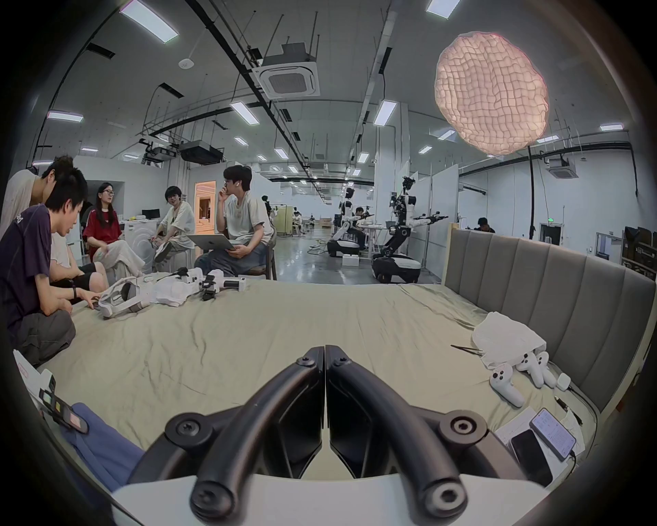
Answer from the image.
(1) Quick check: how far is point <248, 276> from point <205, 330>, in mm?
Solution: 886 mm.
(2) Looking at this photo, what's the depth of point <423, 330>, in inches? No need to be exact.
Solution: 23 in.
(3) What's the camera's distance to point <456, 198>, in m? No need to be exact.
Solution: 2.20 m.
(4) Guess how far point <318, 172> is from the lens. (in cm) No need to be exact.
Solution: 733 cm.
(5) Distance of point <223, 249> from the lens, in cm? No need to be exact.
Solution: 120 cm.
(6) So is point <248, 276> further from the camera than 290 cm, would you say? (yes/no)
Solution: No.
